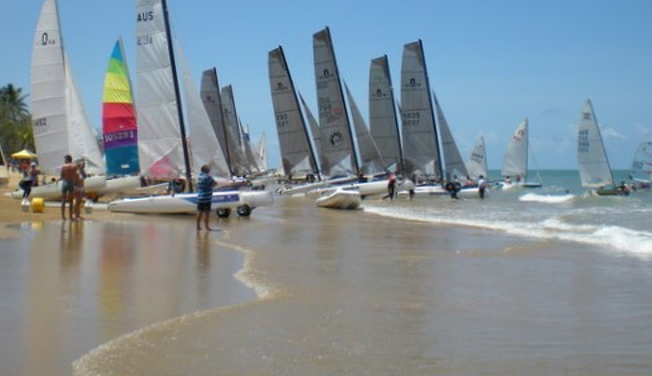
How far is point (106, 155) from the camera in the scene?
82.0ft

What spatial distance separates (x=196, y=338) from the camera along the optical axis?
593 cm

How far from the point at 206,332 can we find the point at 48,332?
1235mm

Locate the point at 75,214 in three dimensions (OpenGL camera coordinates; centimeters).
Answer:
(-641, -66, -1901)

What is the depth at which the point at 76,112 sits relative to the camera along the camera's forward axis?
27.2 meters

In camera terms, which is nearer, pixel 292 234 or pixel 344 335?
pixel 344 335

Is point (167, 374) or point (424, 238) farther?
point (424, 238)

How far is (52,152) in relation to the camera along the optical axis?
26.3 meters

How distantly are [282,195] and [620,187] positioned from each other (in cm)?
2804

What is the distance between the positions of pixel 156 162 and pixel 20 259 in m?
12.6

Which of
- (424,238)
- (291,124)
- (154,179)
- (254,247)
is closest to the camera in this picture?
(254,247)

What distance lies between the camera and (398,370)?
525 centimetres

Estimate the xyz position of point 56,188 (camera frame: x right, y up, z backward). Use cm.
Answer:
(-889, -2, -2451)

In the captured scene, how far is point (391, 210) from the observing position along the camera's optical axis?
101 feet

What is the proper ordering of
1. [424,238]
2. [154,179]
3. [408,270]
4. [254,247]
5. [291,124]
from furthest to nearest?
1. [291,124]
2. [154,179]
3. [424,238]
4. [254,247]
5. [408,270]

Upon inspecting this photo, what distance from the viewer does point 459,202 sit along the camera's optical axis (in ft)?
130

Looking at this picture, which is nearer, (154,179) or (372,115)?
(154,179)

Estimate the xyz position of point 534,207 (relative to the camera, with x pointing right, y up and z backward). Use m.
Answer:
(10.39, -0.96, -37.60)

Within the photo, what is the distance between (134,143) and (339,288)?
17.9 meters

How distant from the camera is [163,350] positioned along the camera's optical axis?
5490mm

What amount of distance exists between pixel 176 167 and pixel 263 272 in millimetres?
13435

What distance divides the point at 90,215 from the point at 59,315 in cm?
1470

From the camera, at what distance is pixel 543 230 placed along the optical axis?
20.8 m
